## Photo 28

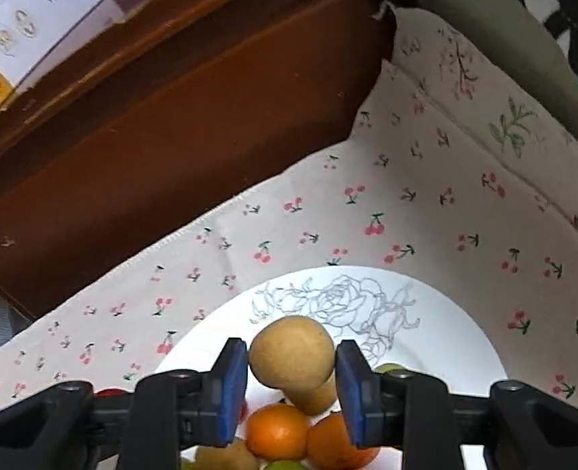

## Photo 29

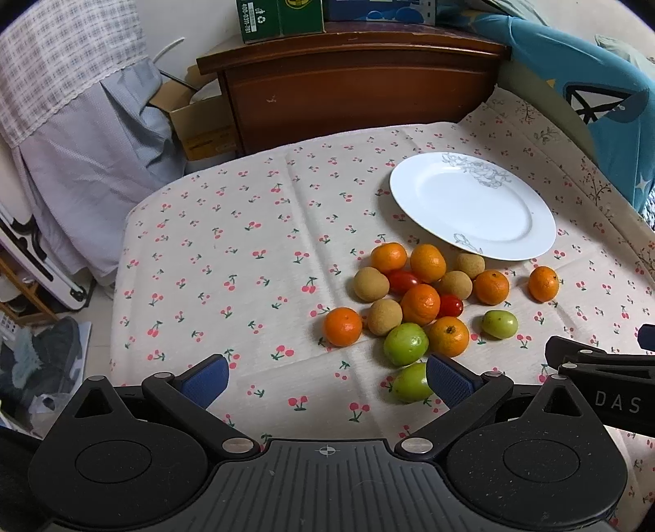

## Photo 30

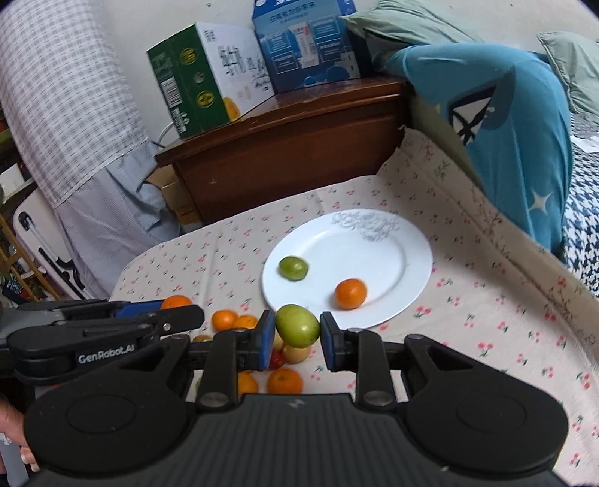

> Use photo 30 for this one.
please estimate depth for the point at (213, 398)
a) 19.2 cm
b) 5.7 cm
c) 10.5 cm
b)
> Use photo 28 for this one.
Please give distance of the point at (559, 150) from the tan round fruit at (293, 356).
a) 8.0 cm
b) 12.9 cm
b)
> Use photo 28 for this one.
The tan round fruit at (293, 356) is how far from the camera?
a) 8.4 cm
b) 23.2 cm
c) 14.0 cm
c)
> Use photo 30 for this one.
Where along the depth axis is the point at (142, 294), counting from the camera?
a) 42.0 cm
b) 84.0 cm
a)
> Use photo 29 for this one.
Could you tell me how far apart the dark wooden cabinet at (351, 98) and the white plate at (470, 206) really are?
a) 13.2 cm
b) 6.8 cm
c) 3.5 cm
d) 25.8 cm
d)
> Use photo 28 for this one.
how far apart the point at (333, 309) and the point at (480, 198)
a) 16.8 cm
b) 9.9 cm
b)
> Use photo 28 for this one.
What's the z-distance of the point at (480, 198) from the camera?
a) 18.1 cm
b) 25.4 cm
b)
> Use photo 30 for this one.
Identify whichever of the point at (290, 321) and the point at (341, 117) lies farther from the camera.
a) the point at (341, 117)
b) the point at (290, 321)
a)
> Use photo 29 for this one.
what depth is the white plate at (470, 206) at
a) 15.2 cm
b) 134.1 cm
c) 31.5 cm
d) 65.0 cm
c)
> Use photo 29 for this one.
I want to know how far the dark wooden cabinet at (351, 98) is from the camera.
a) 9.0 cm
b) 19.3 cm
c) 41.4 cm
c)
